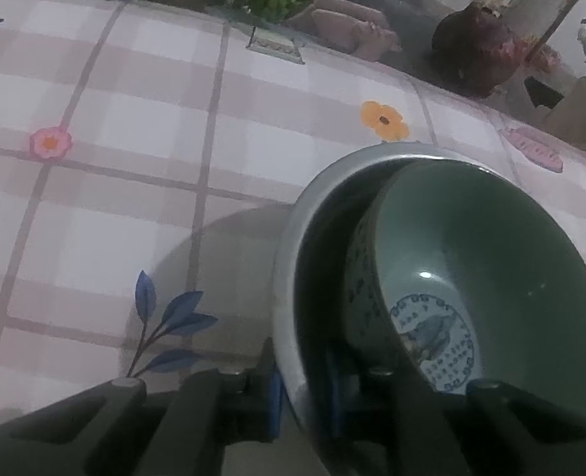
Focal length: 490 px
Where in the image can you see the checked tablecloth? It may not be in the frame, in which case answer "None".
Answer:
(x=6, y=196)
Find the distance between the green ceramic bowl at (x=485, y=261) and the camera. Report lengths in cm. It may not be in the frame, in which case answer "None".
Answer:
It's about 20.9 cm away.
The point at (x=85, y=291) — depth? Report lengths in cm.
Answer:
17.6 cm or so.
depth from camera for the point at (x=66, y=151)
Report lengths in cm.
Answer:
20.5 cm, roughly.
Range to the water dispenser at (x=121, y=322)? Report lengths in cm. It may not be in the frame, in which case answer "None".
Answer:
None
